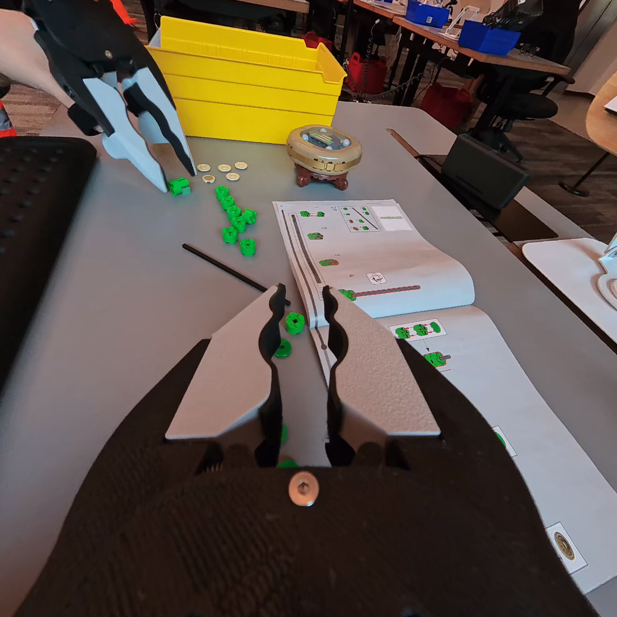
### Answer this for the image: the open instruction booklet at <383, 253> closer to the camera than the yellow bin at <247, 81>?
yes

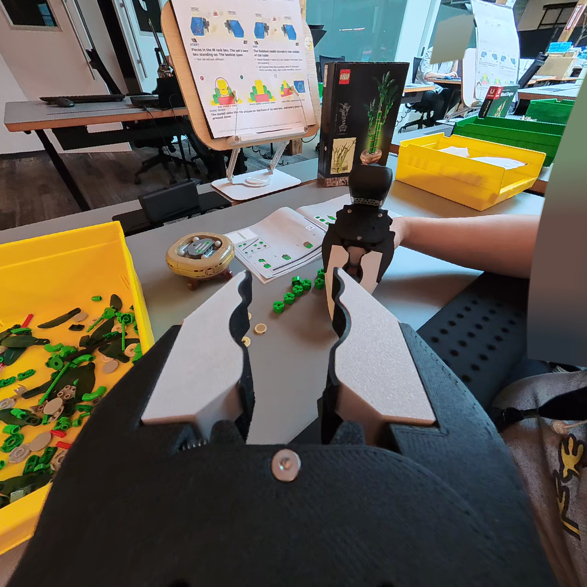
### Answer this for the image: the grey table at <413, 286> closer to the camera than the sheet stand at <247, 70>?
yes

